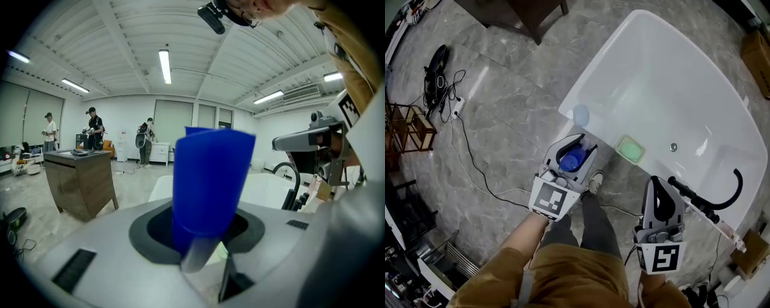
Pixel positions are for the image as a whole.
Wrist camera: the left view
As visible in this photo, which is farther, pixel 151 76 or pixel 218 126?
pixel 218 126

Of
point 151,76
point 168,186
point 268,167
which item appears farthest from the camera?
point 268,167

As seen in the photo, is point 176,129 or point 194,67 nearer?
point 194,67

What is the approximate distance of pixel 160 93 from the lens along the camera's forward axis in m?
2.862

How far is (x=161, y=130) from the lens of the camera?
3344 millimetres

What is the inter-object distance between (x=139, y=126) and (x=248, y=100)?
440.8 cm

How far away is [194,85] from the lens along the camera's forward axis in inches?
103.88

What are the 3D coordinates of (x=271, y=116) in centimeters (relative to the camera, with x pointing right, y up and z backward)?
(335.7, 154.4, -310.9)

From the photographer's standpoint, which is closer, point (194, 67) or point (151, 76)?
point (194, 67)

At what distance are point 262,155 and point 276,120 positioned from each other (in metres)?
1.660

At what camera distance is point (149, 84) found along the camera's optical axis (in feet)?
8.194

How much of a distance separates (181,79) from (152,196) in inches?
121.32

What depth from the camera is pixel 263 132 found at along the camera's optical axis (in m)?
3.573

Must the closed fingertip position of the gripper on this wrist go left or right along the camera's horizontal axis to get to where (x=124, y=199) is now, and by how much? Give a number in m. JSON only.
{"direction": "left", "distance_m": 1.034}

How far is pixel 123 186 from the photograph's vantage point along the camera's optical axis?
4.446 feet

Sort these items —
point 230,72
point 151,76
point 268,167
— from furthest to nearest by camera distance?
point 268,167, point 151,76, point 230,72

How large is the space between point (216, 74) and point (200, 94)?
1.032 meters

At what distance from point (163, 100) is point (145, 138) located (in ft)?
5.844

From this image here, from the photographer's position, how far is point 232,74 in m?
1.878

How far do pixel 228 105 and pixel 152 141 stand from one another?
11.307 feet

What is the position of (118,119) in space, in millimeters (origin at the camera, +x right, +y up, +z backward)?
(-3017, 1305, -2853)

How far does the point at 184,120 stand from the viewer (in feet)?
11.384

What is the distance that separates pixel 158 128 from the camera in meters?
3.302

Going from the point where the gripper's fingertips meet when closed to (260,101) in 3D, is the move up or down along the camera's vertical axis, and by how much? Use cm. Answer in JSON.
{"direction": "up", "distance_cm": 177.0}

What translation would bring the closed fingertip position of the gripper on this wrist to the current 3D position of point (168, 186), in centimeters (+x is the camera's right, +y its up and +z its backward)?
(-23.5, -23.8, -62.7)

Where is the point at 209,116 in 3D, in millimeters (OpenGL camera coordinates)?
(604, 1502, -3614)

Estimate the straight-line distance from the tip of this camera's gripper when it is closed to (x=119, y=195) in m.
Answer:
1.652
